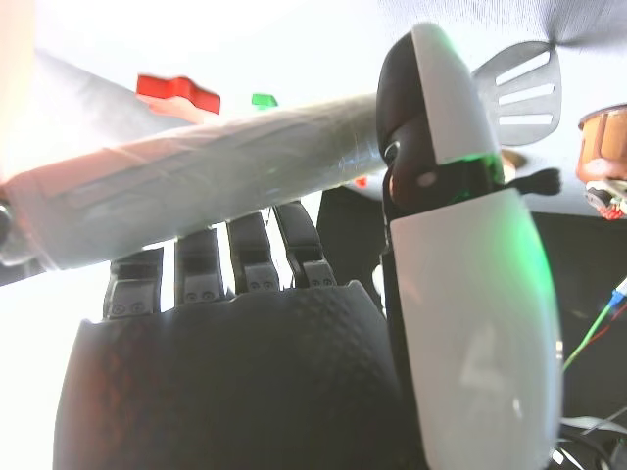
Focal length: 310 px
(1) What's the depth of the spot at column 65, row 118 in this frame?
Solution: 25.7 cm
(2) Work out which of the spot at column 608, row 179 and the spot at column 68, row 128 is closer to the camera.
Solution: the spot at column 608, row 179
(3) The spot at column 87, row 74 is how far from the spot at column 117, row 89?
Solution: 2.6 cm
